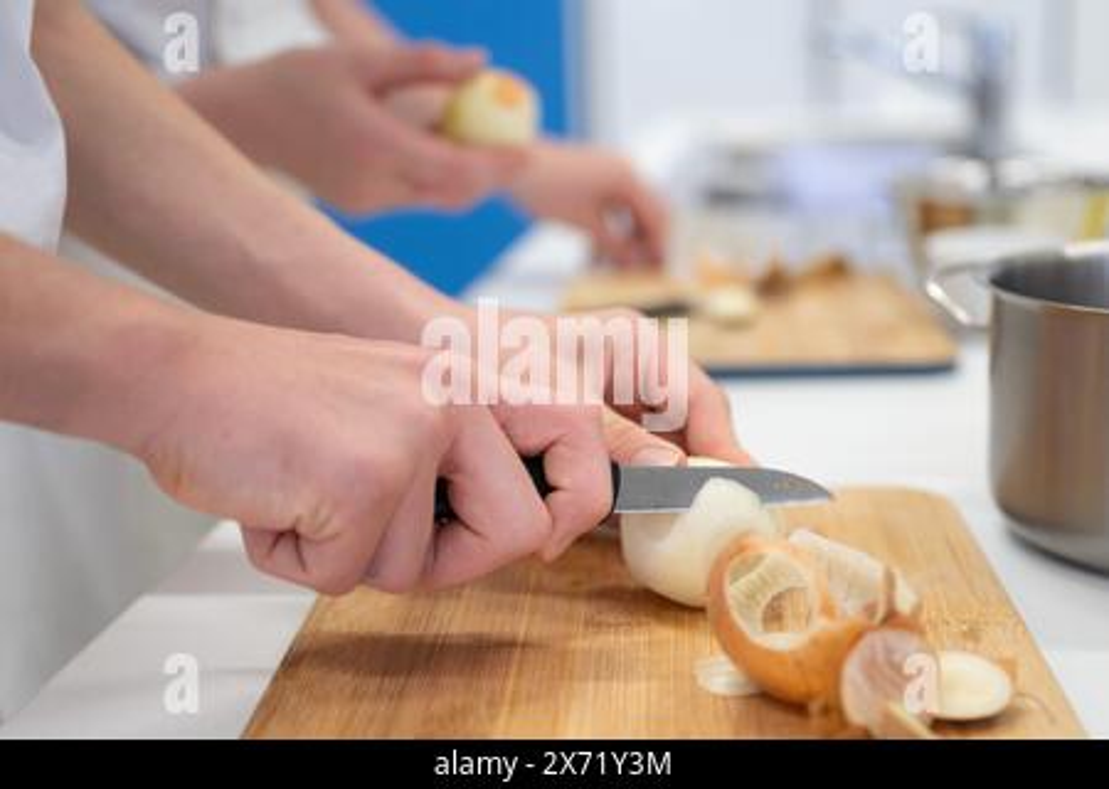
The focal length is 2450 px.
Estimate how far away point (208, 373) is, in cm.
98.5
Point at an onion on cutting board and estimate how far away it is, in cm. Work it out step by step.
Position in the image: (691, 538)
Edge pixels: (632, 575), (757, 496)
Span in pixels = √((757 − 632)² + (575 − 496)²) = 148 px
Real span ≈ 6.8 cm
Depth = focal length × real span / span in pixels = 2450 × 6.8 / 148 = 112.6 cm
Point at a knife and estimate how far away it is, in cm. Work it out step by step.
Position in the image: (669, 486)
Edge pixels: (437, 491), (826, 491)
Span in pixels = 826 − 437 = 389 px
Real span ≈ 18.1 cm
Depth = focal length × real span / span in pixels = 2450 × 18.1 / 389 = 114.0 cm
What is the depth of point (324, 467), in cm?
98.4
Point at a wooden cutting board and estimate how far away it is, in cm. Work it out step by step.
Position in the image: (624, 644)
Edge pixels: (269, 689), (1009, 607)
Span in pixels = √((1009 − 269)² + (689 − 607)²) = 745 px
Real span ≈ 33.2 cm
Depth = focal length × real span / span in pixels = 2450 × 33.2 / 745 = 109.2 cm
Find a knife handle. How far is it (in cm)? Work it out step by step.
Position in the image: (536, 479)
Edge pixels: (437, 499), (619, 474)
Span in pixels = √((619 − 437)² + (499 − 474)²) = 184 px
Real span ≈ 8.1 cm
Depth = focal length × real span / span in pixels = 2450 × 8.1 / 184 = 107.9 cm
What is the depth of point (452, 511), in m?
1.08
